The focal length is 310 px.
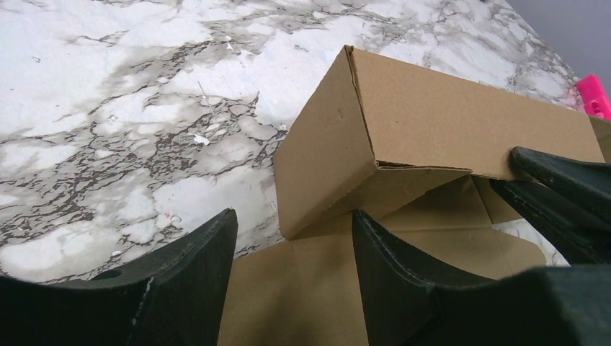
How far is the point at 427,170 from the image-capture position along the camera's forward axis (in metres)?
0.116

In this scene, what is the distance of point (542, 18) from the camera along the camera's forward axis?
556mm

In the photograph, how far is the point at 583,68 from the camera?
1.760 feet

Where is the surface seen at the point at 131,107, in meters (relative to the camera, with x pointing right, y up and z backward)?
(-0.099, 0.039, -0.173)

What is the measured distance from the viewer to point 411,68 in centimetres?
13.3

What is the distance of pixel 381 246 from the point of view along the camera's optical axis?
9.7cm

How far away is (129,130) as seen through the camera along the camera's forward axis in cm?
16.6

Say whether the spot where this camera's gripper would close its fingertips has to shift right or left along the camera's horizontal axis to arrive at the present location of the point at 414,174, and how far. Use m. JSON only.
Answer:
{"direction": "right", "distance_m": 0.047}

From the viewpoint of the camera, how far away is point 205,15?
232 millimetres

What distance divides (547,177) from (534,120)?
49 millimetres

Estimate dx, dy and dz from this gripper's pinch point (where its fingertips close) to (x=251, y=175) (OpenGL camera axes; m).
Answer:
(-0.026, 0.019, -0.034)

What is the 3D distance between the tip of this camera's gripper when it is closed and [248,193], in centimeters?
3.9

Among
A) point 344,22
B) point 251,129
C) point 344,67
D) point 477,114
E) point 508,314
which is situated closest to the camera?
point 508,314

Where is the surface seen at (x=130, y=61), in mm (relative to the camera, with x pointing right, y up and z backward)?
(-107, 69, -187)

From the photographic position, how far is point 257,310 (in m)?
0.148

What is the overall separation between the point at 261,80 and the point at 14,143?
14.1 centimetres

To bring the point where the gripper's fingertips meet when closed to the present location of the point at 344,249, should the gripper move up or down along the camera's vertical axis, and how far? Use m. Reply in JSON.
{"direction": "down", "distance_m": 0.023}

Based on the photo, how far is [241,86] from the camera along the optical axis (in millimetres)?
213

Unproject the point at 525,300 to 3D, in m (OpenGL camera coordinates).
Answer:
(0.026, -0.015, -0.037)

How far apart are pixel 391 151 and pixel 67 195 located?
0.143 meters

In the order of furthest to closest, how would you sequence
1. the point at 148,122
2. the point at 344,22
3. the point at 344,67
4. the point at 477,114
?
the point at 344,22 → the point at 148,122 → the point at 477,114 → the point at 344,67

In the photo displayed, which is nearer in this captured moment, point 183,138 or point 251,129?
point 183,138

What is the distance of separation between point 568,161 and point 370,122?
0.326 ft

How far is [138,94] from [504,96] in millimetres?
199

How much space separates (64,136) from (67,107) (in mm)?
18

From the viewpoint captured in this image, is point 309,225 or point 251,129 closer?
point 309,225

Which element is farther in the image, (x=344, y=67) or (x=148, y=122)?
(x=148, y=122)
